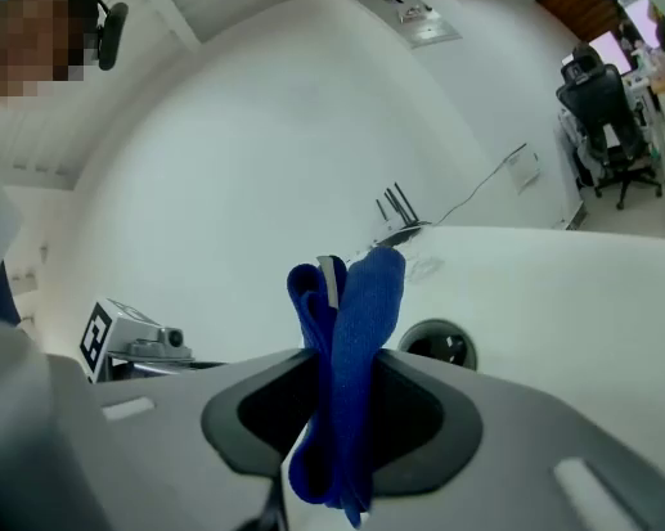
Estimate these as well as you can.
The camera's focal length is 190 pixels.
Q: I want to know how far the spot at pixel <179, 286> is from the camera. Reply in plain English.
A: Around 1.030 m.
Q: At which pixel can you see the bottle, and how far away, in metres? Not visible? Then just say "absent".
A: absent
